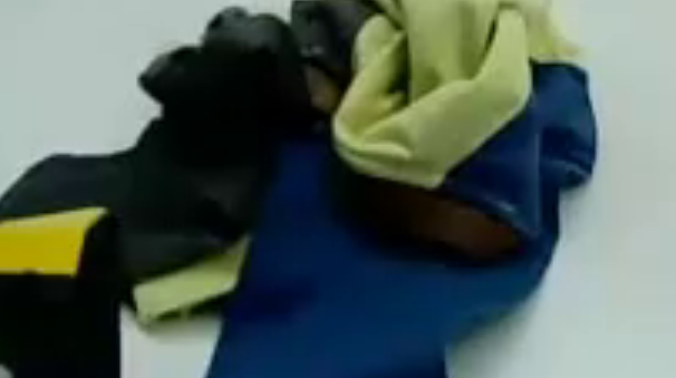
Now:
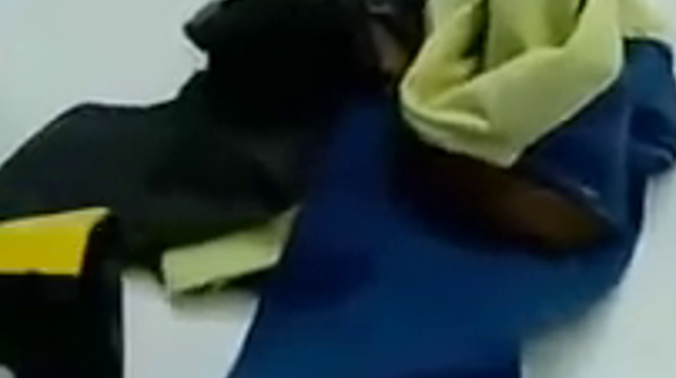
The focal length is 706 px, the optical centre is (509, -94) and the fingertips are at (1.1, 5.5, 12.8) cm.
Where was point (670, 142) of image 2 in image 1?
[583, 157]
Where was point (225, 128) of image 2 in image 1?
[181, 170]
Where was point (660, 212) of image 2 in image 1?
[577, 222]
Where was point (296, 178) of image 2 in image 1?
[246, 211]
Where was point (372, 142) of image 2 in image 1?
[311, 174]
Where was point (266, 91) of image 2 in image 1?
[215, 135]
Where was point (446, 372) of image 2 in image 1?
[387, 375]
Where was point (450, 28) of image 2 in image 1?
[375, 67]
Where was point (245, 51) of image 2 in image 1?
[194, 100]
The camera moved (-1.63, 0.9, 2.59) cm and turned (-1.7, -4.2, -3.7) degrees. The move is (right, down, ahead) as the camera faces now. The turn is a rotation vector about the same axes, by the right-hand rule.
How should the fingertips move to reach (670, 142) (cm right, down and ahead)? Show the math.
Match in image 1: (583, 157)
Lens distortion: too large to triangulate
Depth ≈ 25.2 cm
Right of the camera ≈ 6.1 cm
Down from the camera ≈ 8.9 cm
Offset = (right, down, depth) − fingertips = (6.1, 8.9, 25.2) − (1.1, 5.5, 12.8) = (5.0, 3.4, 12.4) cm
Between the fingers? no
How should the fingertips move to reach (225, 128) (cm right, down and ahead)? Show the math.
Match in image 1: (181, 170)
Lens distortion: too large to triangulate
Depth ≈ 24.7 cm
Right of the camera ≈ -10.9 cm
Down from the camera ≈ 8.6 cm
Offset = (right, down, depth) − fingertips = (-10.9, 8.6, 24.7) − (1.1, 5.5, 12.8) = (-12.0, 3.1, 11.9) cm
Between the fingers? no
